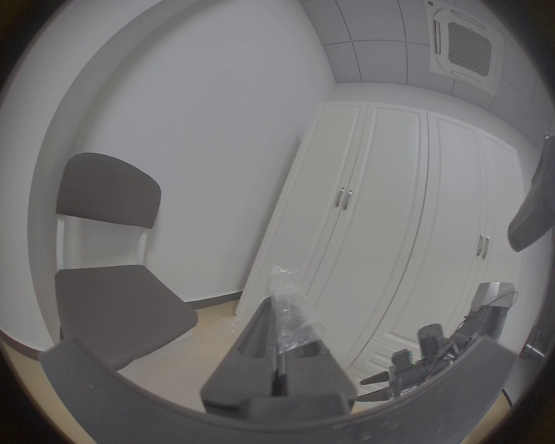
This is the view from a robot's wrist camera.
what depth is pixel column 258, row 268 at 936 millimetres
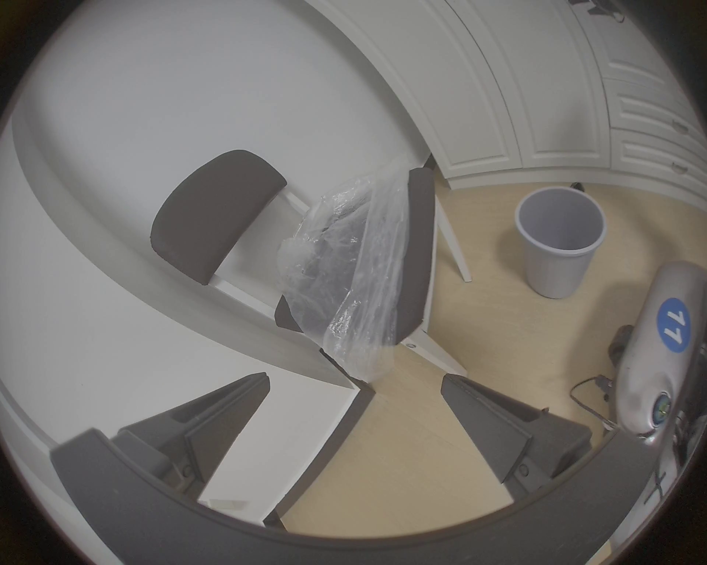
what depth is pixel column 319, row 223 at 393 millimetres
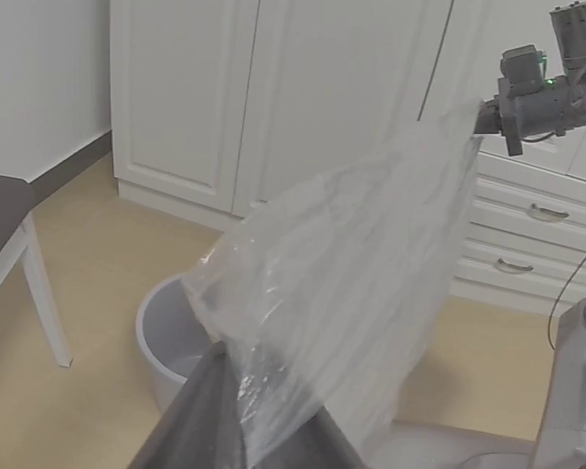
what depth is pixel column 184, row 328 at 708 millimetres
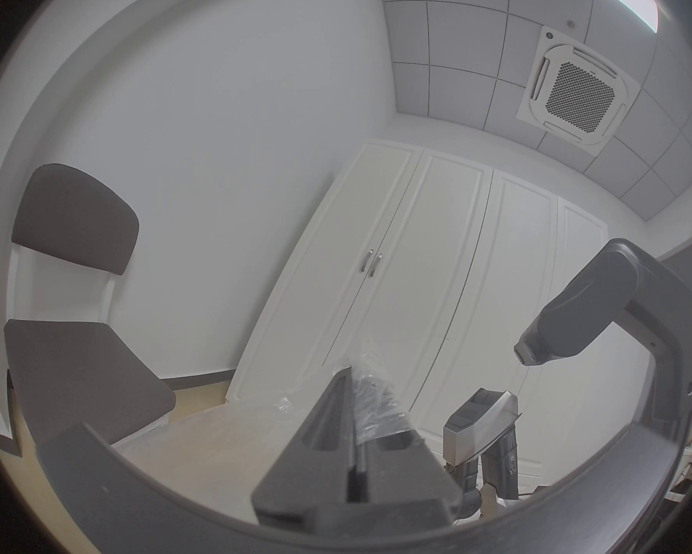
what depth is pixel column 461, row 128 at 1490 millimetres
